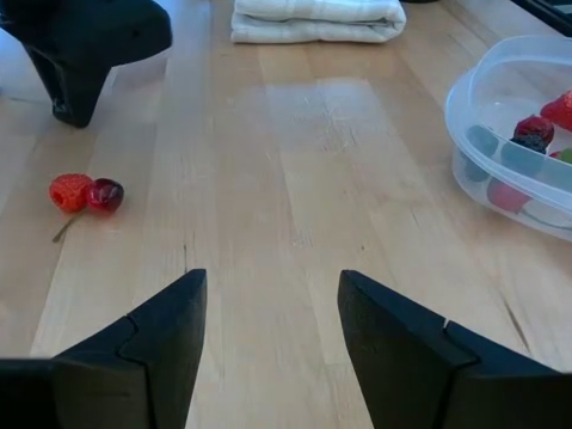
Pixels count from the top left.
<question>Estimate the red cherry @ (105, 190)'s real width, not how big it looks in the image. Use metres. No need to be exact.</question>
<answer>0.02</answer>
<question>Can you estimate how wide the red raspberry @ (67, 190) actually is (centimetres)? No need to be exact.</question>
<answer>2</answer>
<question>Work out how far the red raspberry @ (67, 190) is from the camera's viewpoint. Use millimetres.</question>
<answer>237</answer>
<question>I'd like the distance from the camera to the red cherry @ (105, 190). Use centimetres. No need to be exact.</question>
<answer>24</answer>
